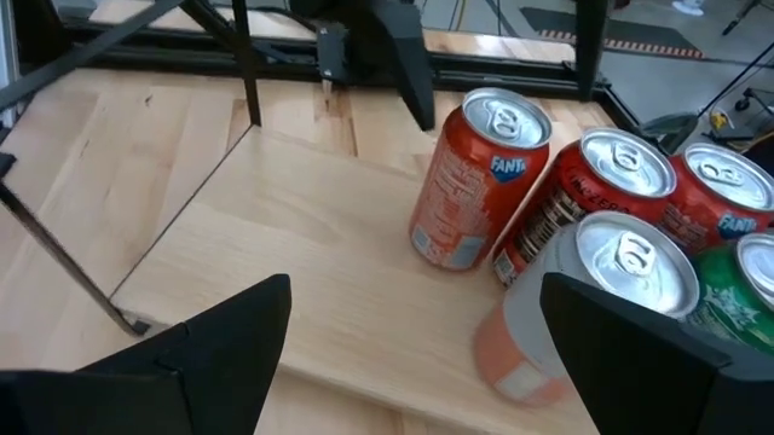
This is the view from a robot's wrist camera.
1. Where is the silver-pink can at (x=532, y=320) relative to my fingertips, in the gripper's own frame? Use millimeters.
65 millimeters to the right, then 63 millimeters down, then 73 millimeters forward
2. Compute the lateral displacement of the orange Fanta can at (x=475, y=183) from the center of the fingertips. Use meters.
0.044 meters to the right
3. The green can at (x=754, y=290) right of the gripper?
yep
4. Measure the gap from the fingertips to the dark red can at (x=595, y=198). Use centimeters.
about 15.2 centimeters
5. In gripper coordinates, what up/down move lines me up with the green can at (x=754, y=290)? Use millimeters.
35 millimeters down
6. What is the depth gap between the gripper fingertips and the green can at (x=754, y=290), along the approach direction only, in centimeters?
about 5.6 centimeters
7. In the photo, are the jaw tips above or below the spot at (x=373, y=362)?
above
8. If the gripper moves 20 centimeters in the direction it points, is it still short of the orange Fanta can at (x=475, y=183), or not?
nope
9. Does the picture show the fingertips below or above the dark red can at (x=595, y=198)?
below
